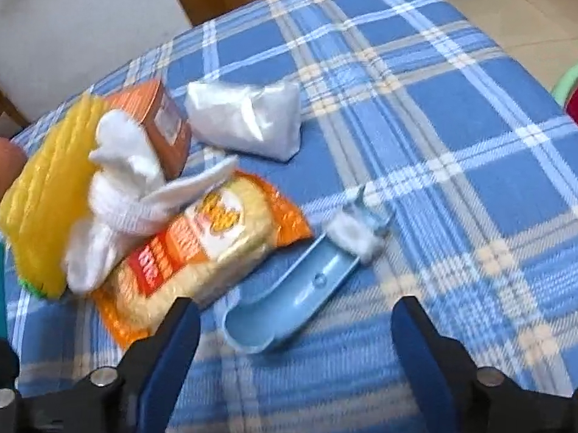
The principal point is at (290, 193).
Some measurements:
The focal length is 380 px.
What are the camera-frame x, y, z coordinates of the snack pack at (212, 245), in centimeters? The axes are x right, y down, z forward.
(-3.1, 1.4, 14.2)
